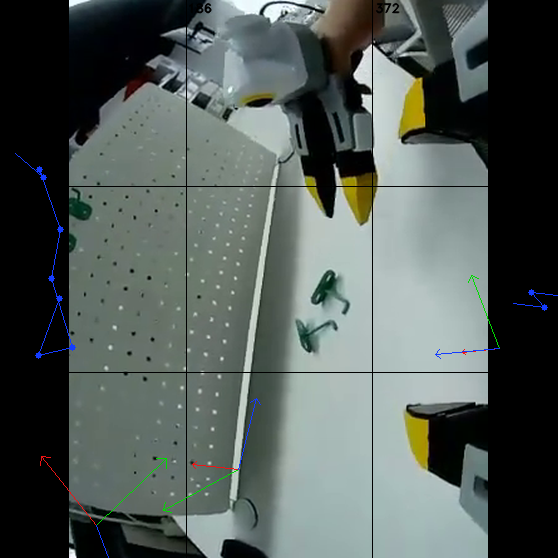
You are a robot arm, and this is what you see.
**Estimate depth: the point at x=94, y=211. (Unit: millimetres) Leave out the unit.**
292

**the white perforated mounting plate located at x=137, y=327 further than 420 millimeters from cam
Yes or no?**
no

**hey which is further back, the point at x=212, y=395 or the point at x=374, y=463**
point at x=212, y=395

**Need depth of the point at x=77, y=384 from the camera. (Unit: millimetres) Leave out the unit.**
223

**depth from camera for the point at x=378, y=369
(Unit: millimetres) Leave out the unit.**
223

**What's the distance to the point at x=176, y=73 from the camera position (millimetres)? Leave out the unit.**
3114

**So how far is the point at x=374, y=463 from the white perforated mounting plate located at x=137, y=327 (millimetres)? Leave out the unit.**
302

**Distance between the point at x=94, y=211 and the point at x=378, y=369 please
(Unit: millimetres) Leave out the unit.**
391

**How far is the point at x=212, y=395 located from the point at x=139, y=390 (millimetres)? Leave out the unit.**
101

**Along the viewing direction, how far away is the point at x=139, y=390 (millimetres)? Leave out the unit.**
272

